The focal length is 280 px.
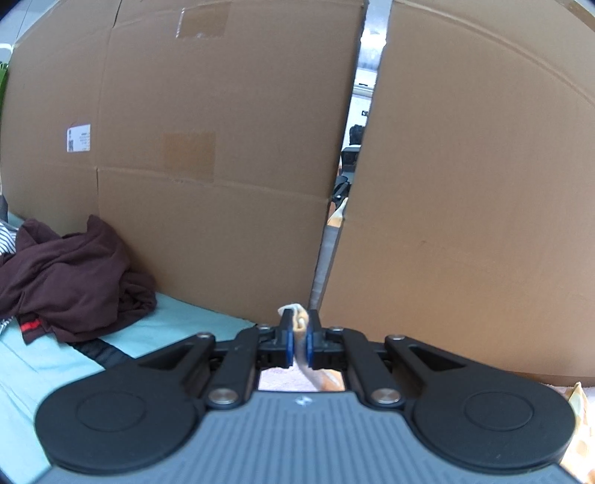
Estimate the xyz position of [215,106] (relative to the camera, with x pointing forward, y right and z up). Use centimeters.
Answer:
(25.2, -9.5, 15.0)

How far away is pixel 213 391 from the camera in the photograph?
6.1 centimetres

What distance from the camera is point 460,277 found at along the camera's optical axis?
23.2cm

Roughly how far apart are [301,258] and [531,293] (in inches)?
9.88

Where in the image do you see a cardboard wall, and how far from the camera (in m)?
(222, 148), 0.267 m

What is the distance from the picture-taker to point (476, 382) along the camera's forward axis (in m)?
0.058

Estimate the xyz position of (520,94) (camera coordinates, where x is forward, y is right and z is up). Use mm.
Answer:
(158, 185, 135)

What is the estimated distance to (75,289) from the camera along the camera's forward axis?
9.24 inches

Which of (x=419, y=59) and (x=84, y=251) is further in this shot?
(x=84, y=251)

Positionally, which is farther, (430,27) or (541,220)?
(541,220)

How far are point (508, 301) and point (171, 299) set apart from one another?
0.413 m

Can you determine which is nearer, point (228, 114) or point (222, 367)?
point (222, 367)

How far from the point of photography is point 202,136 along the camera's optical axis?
26.6cm

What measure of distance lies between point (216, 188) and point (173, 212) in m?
0.071

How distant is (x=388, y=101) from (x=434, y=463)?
0.757ft

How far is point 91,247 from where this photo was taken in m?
0.285

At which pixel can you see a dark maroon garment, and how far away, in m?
(74, 275), 0.247 m

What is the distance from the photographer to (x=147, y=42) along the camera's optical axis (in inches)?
9.13

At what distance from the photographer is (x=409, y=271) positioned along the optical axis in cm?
24.3
